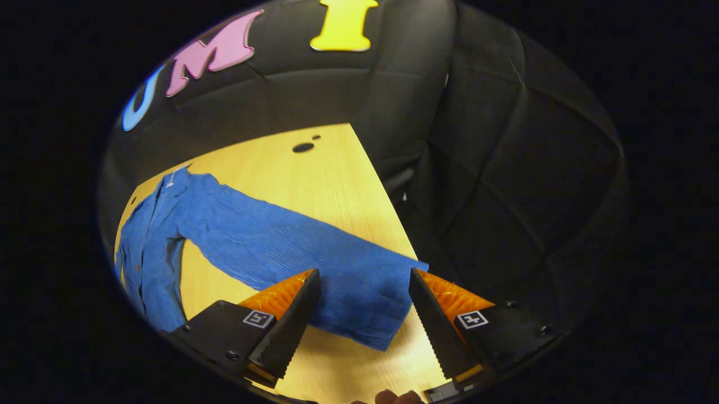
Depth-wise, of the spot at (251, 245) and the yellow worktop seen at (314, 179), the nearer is the spot at (251, 245).
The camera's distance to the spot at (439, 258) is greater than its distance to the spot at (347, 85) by 256 mm.
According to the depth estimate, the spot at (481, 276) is 460 mm from the camera.
